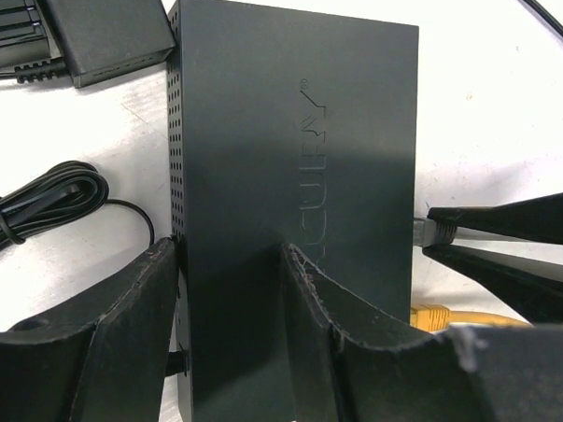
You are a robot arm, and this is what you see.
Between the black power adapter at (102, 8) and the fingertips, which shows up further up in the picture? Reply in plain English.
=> The black power adapter at (102, 8) is further up in the picture.
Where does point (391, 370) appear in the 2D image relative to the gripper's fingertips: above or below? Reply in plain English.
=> In the 2D image, point (391, 370) is below the gripper's fingertips.
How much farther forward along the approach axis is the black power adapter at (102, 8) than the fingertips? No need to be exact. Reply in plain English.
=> About 4 cm, forward only.
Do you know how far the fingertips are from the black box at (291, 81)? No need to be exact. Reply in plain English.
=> 6 cm away.
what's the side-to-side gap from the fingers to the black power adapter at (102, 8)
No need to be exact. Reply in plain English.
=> Best guess: 4 cm to the left.
